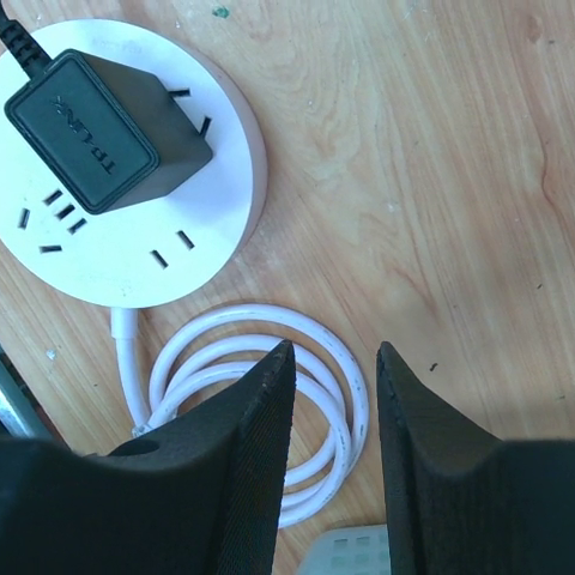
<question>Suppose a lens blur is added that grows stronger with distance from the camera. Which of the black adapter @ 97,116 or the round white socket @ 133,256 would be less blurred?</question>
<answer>the black adapter</answer>
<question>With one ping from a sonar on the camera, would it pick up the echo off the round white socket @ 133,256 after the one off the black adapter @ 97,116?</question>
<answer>yes</answer>
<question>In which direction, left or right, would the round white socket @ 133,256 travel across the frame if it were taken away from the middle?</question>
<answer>left</answer>
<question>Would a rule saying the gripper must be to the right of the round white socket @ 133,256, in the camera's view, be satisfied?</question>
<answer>yes</answer>
